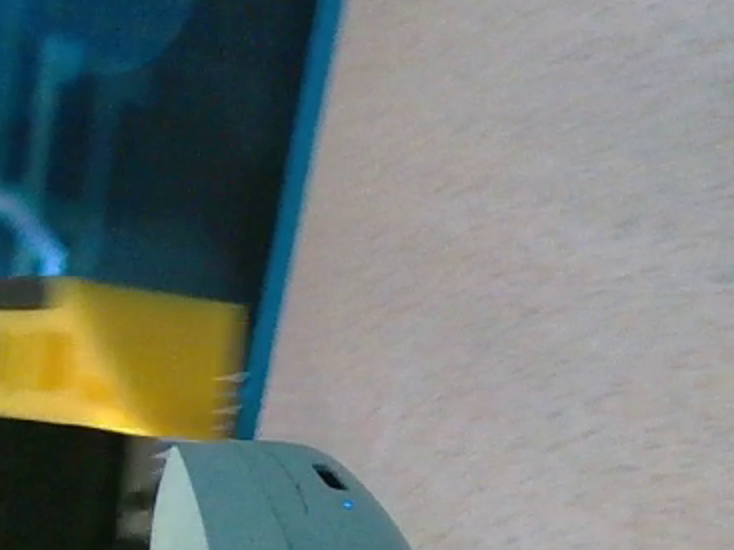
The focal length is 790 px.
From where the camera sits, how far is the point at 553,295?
437 mm

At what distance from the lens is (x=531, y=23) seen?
1.622 feet

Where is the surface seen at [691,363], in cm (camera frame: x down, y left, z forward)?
(3.9, -14.2, 35.3)

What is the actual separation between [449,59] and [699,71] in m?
0.216

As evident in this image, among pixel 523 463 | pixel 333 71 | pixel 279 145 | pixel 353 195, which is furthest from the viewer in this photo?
pixel 279 145

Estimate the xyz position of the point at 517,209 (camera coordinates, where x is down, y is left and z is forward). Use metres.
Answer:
(-0.037, -0.087, 0.475)

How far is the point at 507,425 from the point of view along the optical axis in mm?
450

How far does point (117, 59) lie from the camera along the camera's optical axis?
0.724 metres

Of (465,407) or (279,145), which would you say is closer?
(465,407)

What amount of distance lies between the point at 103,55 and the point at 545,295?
19.10 inches

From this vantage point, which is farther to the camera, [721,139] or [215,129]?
[215,129]

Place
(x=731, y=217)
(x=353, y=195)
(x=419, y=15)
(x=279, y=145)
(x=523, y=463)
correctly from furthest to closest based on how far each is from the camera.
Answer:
(x=279, y=145) → (x=353, y=195) → (x=419, y=15) → (x=523, y=463) → (x=731, y=217)

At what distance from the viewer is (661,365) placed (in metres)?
0.367

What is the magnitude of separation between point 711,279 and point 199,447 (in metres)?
0.307

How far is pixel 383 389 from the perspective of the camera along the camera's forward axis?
22.51 inches

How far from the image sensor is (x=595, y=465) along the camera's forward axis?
15.30 inches

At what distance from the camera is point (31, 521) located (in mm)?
168

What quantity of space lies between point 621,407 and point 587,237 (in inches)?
3.64

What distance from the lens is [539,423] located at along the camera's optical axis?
42.8 centimetres

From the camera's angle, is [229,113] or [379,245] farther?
[229,113]

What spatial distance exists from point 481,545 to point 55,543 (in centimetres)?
32.7

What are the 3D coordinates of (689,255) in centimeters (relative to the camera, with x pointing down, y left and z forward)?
(-0.8, -14.4, 36.6)

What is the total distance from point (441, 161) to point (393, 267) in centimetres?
8.5
